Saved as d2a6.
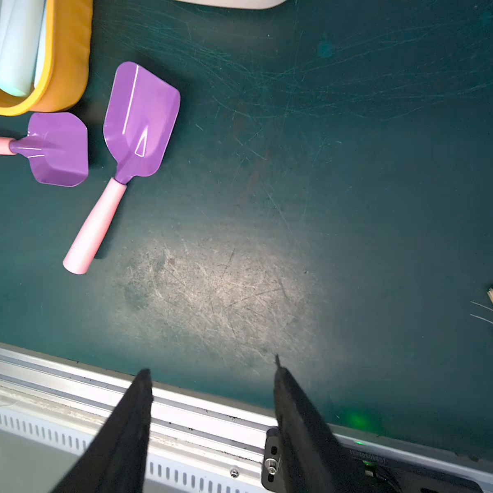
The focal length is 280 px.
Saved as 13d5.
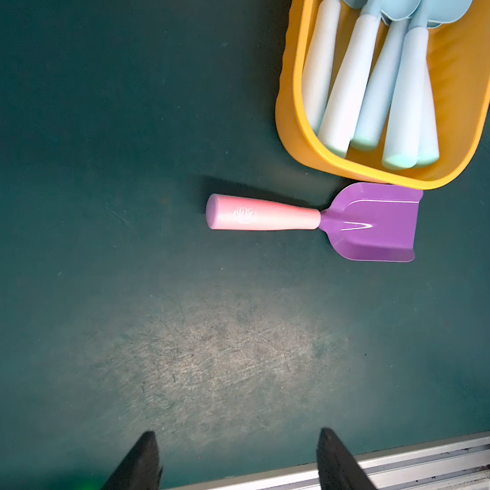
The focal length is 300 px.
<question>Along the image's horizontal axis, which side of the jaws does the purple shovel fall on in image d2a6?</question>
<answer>left</answer>
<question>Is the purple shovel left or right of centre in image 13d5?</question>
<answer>right</answer>
